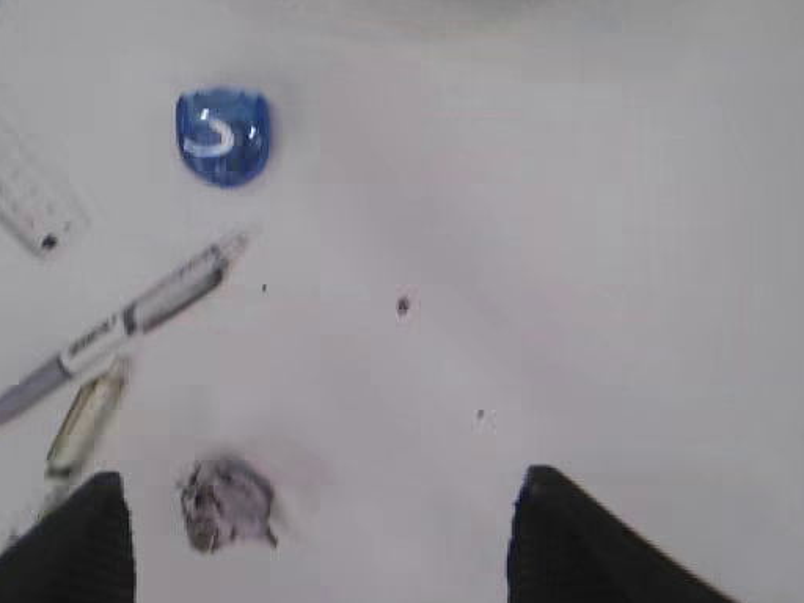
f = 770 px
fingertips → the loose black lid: Not in this picture
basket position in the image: Not in view
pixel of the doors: Can't see any doors
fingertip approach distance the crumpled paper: 16 cm
